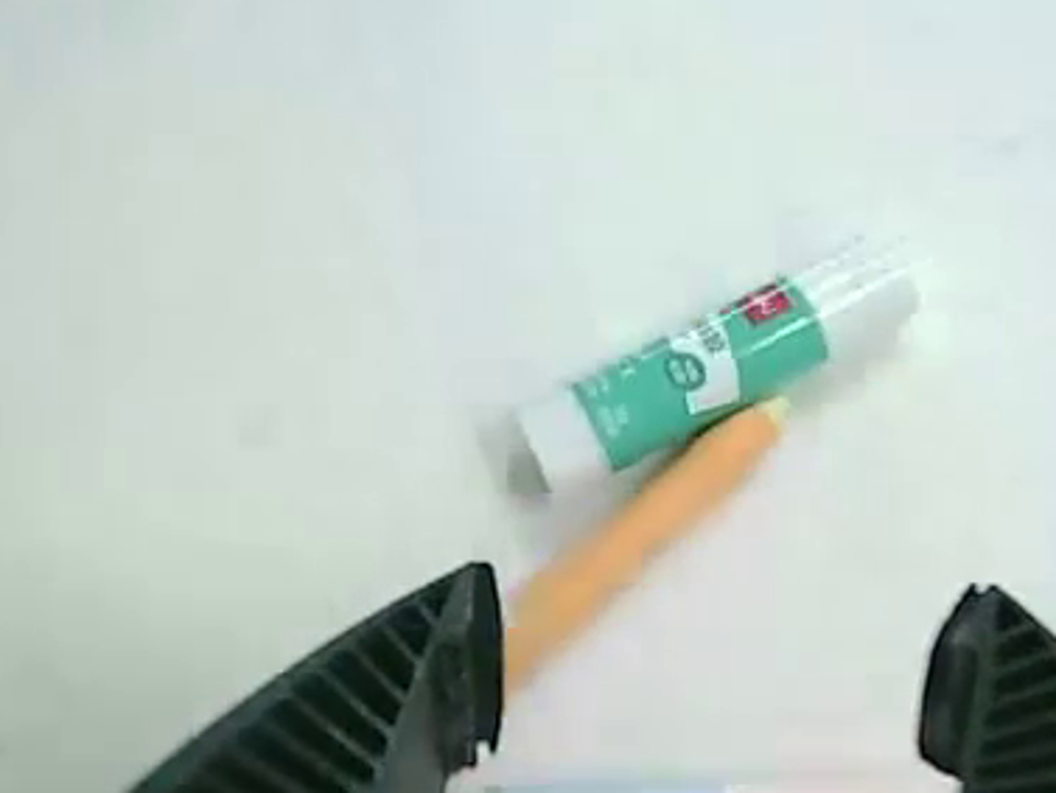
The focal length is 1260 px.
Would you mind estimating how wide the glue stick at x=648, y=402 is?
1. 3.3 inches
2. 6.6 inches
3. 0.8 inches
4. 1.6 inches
3
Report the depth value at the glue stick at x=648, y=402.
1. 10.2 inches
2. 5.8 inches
1
